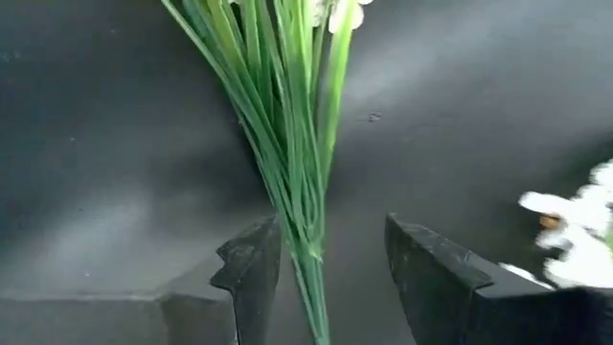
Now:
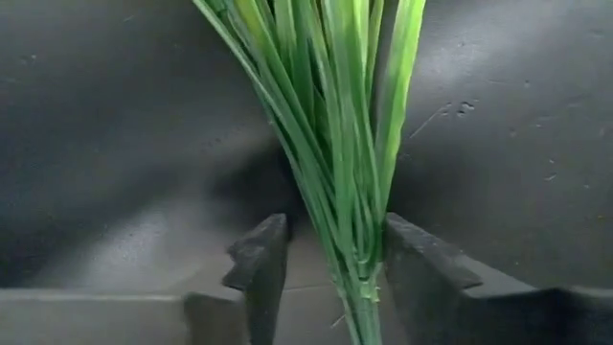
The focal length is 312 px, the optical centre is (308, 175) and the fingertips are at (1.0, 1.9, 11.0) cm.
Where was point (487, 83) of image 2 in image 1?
[387, 101]
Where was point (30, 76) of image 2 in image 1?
[13, 72]
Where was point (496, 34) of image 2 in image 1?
[392, 67]
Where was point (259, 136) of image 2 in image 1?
[219, 134]
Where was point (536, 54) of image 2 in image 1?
[418, 82]
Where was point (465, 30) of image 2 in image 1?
[372, 62]
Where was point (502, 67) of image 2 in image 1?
[398, 90]
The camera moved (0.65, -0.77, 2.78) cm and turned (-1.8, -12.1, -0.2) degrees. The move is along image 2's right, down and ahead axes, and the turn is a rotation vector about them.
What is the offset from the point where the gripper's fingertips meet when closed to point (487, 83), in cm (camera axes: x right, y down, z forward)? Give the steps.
Match in image 1: (387, 101)
Lens distortion: small, but the shift is too small to rely on once the turn is undone
Depth by eye ≈ 9.7 cm
Right of the camera = (x - centre x) × depth / focal length = (487 - 308) × 9.7 / 312 = 5.6 cm
Down from the camera = (y - centre y) × depth / focal length = (83 - 175) × 9.7 / 312 = -2.9 cm
Offset = (right, down, depth) - fingertips = (5.6, -2.9, 9.7) - (1.0, 1.9, 11.0) = (4.6, -4.8, -1.3) cm
Would closing now pinch that exact spot? no
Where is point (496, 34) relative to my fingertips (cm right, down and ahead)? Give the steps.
Match in image 1: (392, 67)
Lens distortion: small
With the camera's turn undone = (392, 67) rotated by (1.8, 12.1, 0.2) degrees = (470, 46)
Parallax in x = 470 - 496 = -26 px
Pixels from centre = 470 - 308 = 162 px
Depth = (focal length × move right - pixels from centre × move ahead) / parallax = (312 × 0.65 - 162 × 2.78) / (-26) = (202.8 - 450.36) / (-26) = -247.56 / (-26) = 9.5 cm
Right of the camera = (x - centre x) × depth / focal length = (496 - 308) × 9.5 / 312 = 5.7 cm
Down from the camera = (y - centre y) × depth / focal length = (34 - 175) × 9.5 / 312 = -4.3 cm
Offset = (right, down, depth) - fingertips = (5.7, -4.3, 9.5) - (1.0, 1.9, 11.0) = (4.7, -6.2, -1.5) cm
Would closing now pinch that exact spot? no
